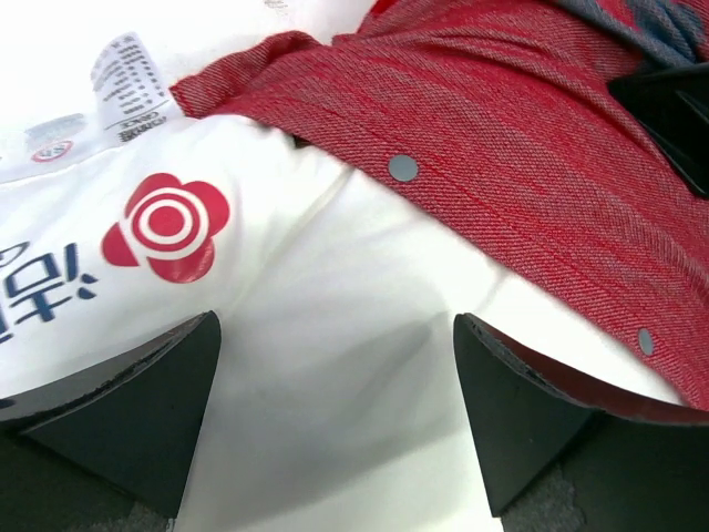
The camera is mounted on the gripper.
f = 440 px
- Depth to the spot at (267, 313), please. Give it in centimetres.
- The spot at (267, 313) has a depth from the camera of 16.3cm.
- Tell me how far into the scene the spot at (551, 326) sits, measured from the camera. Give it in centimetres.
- The camera depth at the spot at (551, 326) is 18.5cm.
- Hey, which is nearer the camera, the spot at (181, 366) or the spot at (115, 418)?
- When the spot at (181, 366) and the spot at (115, 418) are compared by distance to the camera, the closer is the spot at (115, 418).
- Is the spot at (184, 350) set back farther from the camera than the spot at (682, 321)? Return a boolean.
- False
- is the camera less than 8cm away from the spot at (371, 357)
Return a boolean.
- False
